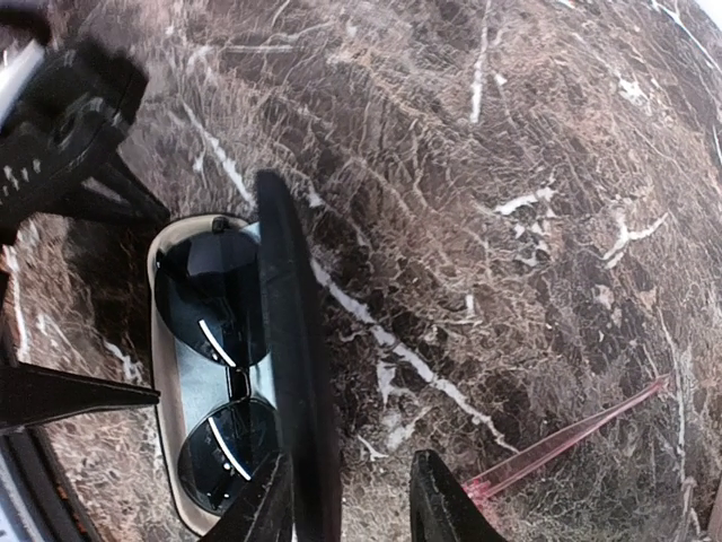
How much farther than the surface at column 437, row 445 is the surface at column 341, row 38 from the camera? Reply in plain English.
Around 4.2 cm, I think.
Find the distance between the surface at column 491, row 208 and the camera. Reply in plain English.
Somewhere near 19.4 cm.
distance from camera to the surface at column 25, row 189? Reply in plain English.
It's about 6.7 cm away.
